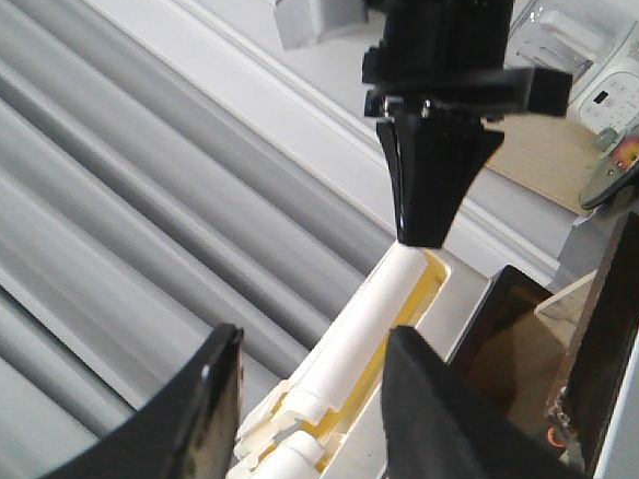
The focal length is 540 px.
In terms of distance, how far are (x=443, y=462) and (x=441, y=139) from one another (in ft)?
0.666

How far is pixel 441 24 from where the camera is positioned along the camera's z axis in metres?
0.237

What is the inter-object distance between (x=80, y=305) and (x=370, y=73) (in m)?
0.738

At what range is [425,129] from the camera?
0.839 ft

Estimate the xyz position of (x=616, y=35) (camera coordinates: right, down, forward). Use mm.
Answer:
(611, -421, 1108)

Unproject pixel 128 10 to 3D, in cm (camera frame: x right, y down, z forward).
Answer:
(-42.2, -50.7, 117.1)

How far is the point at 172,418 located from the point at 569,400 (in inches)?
7.76

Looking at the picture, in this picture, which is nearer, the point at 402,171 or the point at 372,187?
the point at 402,171

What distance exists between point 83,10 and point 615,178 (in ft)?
3.684

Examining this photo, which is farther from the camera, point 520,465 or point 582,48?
point 582,48

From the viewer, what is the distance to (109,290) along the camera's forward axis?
848 mm

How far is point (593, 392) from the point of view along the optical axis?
23.1 cm

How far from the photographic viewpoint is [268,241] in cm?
101.8

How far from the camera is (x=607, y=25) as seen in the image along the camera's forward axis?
3.707ft

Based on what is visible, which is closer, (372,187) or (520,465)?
(520,465)

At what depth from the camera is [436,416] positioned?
0.269 ft

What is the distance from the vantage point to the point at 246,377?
33.08 inches

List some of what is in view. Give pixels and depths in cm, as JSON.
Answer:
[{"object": "dark drawer", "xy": [514, 330], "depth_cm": 39.3}, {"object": "white appliance", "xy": [602, 60], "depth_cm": 110.4}]
